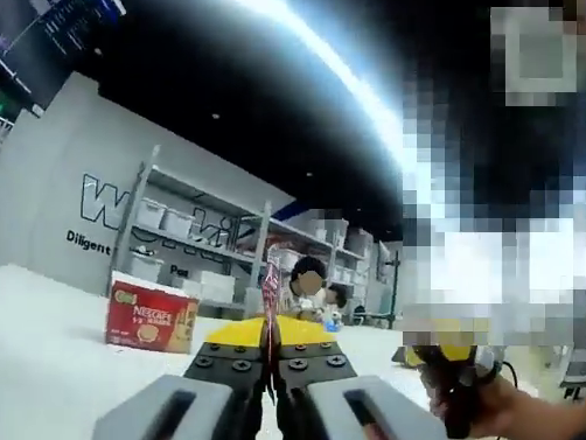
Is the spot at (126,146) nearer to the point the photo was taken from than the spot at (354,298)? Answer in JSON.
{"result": true}
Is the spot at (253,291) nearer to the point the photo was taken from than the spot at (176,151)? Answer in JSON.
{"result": true}
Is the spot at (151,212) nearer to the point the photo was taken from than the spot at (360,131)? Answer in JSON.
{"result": true}
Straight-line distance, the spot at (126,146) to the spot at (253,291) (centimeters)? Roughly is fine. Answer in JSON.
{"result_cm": 215}
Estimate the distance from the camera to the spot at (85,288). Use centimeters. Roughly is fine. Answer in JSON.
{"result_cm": 183}
